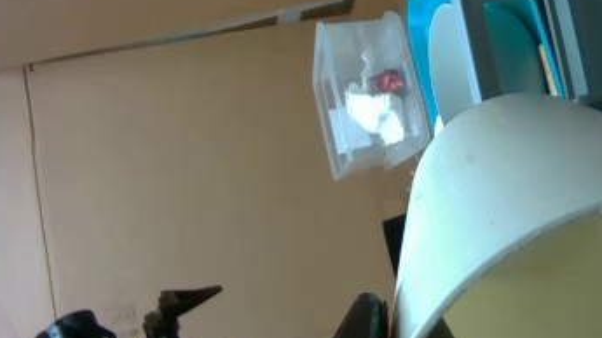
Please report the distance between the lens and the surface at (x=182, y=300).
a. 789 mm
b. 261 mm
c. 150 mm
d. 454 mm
a
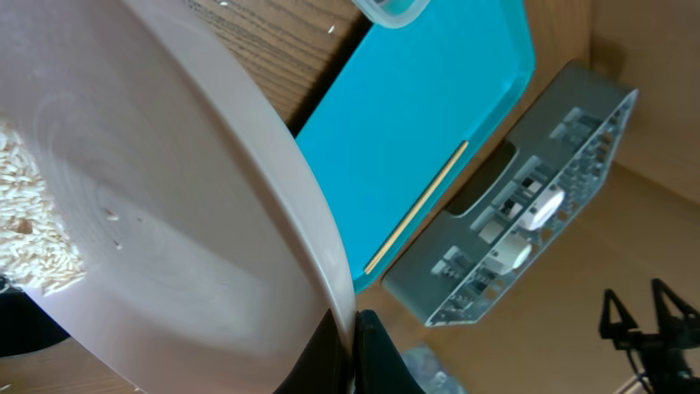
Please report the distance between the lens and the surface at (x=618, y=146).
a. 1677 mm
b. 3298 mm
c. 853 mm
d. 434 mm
c
